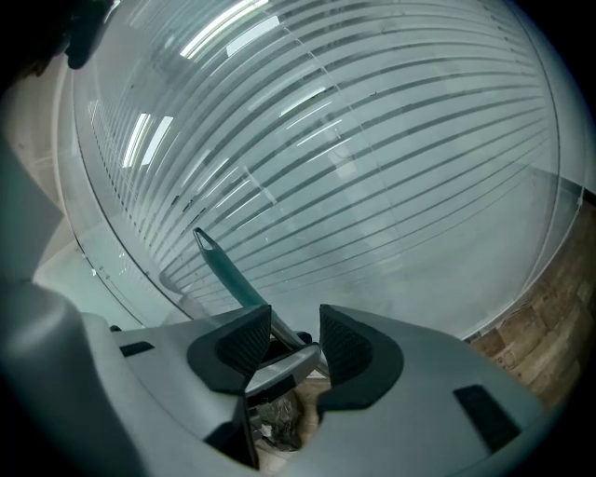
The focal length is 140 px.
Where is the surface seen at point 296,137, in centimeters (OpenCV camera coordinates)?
(0.1, -10.0, 12.6)

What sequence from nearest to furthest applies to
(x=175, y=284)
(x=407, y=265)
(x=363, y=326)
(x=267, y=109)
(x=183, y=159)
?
(x=363, y=326) → (x=267, y=109) → (x=183, y=159) → (x=407, y=265) → (x=175, y=284)

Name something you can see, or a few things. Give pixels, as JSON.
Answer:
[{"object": "teal grip", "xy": [228, 270]}]

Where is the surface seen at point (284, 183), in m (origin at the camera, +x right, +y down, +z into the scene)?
(-0.013, -0.058, 0.152)

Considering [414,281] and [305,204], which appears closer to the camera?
[305,204]

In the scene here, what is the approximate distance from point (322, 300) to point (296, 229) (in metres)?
0.147

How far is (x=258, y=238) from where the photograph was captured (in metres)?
0.195

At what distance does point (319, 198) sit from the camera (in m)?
0.154

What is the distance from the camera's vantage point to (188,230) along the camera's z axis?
0.211m

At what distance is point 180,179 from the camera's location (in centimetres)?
16.6

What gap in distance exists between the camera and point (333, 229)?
0.170 meters

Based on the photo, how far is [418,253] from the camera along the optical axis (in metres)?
0.164

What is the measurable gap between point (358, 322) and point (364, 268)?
0.141 meters

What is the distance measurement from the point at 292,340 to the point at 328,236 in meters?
0.128

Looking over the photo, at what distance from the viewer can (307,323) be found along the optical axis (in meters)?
0.290

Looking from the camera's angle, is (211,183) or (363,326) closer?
(363,326)

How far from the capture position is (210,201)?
0.582 feet

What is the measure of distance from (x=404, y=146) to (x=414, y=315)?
0.333 meters
